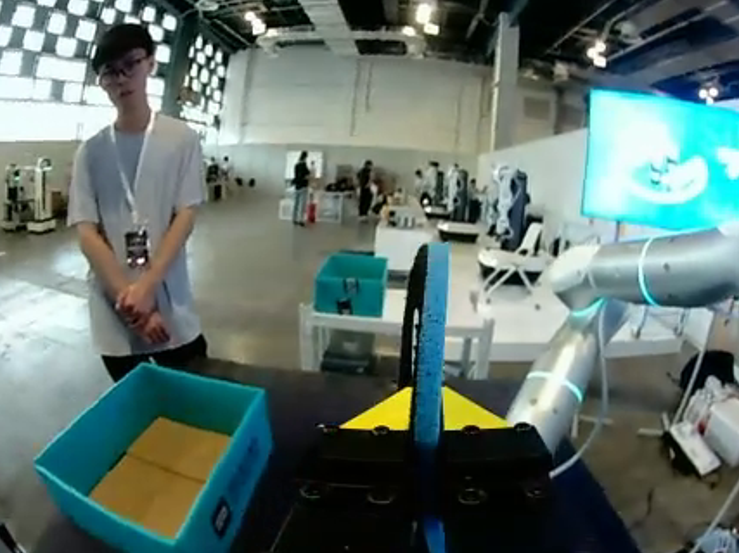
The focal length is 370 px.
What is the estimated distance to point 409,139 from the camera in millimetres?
7641

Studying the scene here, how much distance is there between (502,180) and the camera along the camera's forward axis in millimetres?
3742

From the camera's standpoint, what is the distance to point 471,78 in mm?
6962

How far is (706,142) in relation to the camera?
3.487ft

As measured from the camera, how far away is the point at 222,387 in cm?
64.7

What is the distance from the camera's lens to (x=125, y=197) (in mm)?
877

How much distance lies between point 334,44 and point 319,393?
8378mm

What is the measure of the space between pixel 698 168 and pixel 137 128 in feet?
7.33

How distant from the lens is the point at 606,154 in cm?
141.4

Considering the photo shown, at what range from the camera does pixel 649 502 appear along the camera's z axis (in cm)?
108.5

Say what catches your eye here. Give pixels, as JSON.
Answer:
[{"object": "insole", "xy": [426, 329]}]

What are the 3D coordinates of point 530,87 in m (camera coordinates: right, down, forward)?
(3.358, -4.090, 6.556)

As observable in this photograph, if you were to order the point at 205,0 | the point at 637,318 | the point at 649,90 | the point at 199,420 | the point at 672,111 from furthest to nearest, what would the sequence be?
the point at 205,0 → the point at 649,90 → the point at 637,318 → the point at 672,111 → the point at 199,420

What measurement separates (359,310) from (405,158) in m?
6.70

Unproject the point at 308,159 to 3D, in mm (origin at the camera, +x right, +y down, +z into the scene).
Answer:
(-1418, -2587, 7890)

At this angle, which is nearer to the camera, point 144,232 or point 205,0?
point 144,232

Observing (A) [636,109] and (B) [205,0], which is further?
(B) [205,0]

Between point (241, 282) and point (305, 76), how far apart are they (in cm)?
596.0
